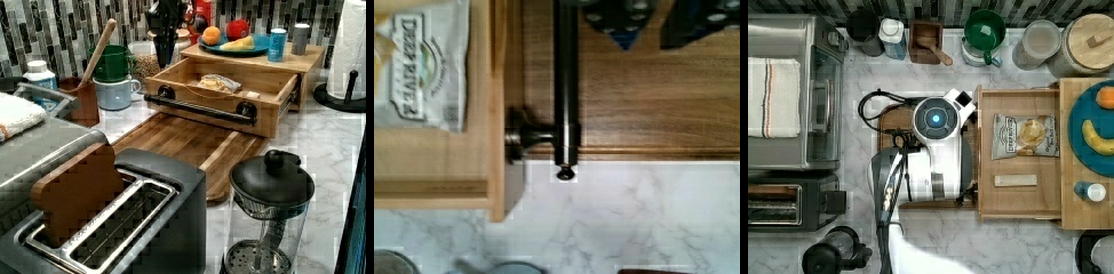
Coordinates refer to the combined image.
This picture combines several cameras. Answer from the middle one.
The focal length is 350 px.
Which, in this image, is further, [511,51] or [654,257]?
[654,257]

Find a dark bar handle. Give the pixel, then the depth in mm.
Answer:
(566,86), 295 mm

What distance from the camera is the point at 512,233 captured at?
394 millimetres

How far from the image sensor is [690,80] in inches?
13.86

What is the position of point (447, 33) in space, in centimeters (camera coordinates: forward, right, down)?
(34.0, -10.3, -9.8)

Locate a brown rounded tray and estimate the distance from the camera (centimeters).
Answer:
(685, 103), 35.3 centimeters

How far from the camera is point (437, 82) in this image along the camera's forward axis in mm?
337

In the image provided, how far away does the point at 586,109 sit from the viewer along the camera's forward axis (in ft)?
1.193

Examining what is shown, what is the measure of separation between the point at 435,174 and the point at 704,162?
0.913 ft

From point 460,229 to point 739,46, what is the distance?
35.4cm

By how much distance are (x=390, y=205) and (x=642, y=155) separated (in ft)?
0.767

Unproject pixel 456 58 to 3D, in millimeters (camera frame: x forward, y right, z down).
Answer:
(340, -95, -74)

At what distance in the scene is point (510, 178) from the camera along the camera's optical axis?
0.307 metres

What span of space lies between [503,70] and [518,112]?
40mm

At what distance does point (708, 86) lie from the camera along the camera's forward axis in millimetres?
350

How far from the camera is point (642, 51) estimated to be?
356mm

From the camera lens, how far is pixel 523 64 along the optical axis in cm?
36.5

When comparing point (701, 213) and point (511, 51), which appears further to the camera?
point (701, 213)
